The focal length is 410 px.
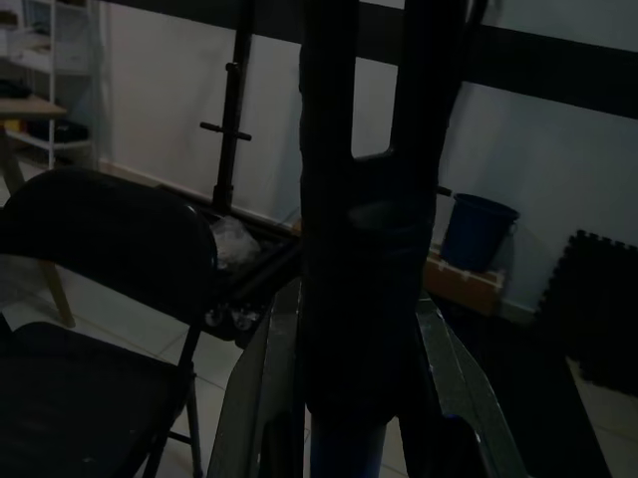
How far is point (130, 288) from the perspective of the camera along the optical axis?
702 mm

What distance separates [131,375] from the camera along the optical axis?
0.76 meters

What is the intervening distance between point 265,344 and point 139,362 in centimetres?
81.4

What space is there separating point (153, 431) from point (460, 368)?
29.36 inches

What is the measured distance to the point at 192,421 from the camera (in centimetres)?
82.8

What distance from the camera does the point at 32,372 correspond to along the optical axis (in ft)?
2.46

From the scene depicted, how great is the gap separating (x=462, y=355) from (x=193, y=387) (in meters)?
0.78

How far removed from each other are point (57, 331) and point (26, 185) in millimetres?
299

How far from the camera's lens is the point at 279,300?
87 millimetres

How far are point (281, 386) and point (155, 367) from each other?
800 mm

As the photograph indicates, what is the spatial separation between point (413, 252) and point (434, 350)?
0.85 inches

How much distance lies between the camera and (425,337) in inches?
3.10

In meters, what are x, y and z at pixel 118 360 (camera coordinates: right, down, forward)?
(-0.396, 0.239, 0.778)

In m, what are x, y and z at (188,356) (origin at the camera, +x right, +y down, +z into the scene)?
(-0.239, 0.212, 0.719)

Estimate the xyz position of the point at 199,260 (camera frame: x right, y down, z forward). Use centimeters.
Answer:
(-19.9, 3.7, 65.4)

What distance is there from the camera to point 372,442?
87mm

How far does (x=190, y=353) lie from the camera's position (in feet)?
2.36

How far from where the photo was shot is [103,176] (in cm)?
71.4
